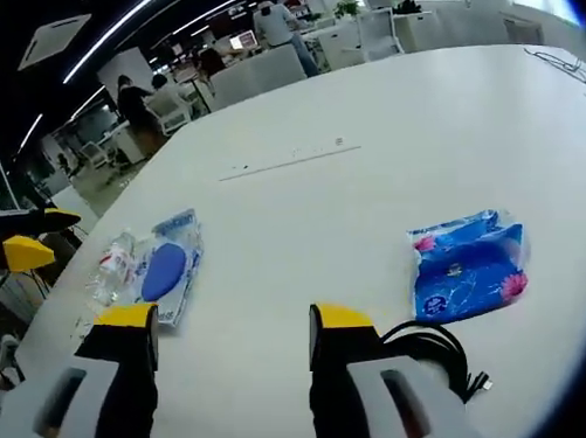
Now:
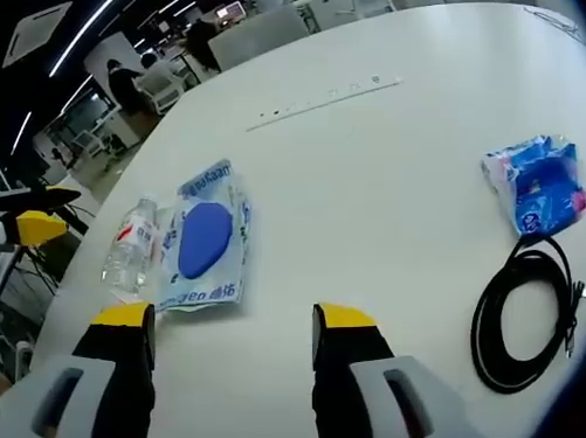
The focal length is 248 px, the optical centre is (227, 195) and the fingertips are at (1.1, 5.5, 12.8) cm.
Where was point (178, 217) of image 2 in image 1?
[149, 252]
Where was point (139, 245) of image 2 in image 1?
[116, 271]
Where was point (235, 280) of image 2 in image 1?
[175, 309]
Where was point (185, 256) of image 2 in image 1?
[147, 284]
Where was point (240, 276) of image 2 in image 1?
[179, 306]
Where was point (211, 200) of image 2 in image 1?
[174, 242]
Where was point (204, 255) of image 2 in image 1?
[159, 285]
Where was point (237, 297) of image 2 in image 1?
[174, 321]
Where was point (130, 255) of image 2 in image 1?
[107, 277]
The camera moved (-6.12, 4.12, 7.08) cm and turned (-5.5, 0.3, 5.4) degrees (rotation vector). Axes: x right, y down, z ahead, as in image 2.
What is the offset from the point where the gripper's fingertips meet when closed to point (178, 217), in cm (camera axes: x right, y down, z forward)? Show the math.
In image 1: (149, 252)
Lens distortion: too large to triangulate
Depth ≈ 35.7 cm
Right of the camera ≈ -7.3 cm
Down from the camera ≈ 3.3 cm
From the fingertips = (right, down, depth) - fingertips = (-7.3, 3.3, 35.7) - (1.1, 5.5, 12.8) = (-8.4, -2.2, 22.9) cm
Between the fingers? no
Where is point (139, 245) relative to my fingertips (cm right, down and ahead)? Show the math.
In image 1: (116, 271)
Lens distortion: too large to triangulate
Depth ≈ 31.6 cm
Right of the camera ≈ -11.9 cm
Down from the camera ≈ 6.8 cm
From the fingertips = (right, down, depth) - fingertips = (-11.9, 6.8, 31.6) - (1.1, 5.5, 12.8) = (-13.0, 1.3, 18.8) cm
Between the fingers? no
